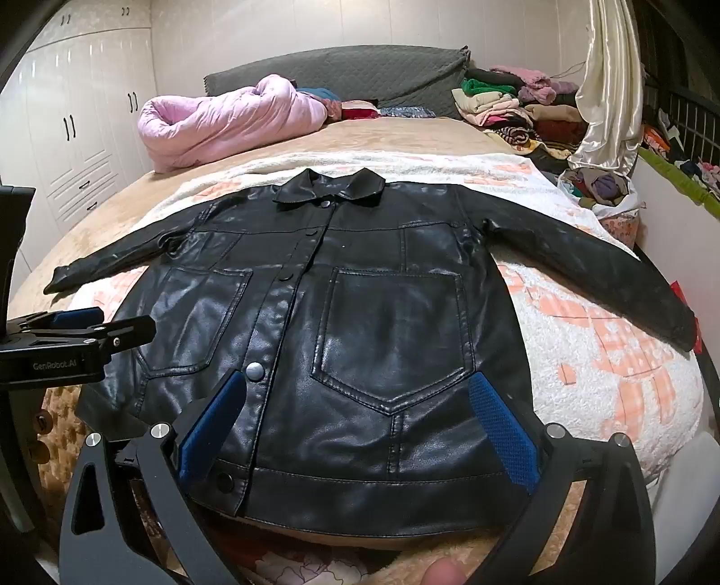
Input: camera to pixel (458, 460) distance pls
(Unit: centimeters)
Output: 15.4 centimeters
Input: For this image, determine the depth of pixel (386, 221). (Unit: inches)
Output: 15.1 inches
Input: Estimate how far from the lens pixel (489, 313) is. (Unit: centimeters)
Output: 22.7 centimeters
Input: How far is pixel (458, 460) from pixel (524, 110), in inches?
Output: 73.2 inches
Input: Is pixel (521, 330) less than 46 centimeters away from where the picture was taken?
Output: yep
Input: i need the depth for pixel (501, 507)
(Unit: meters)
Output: 0.122 meters
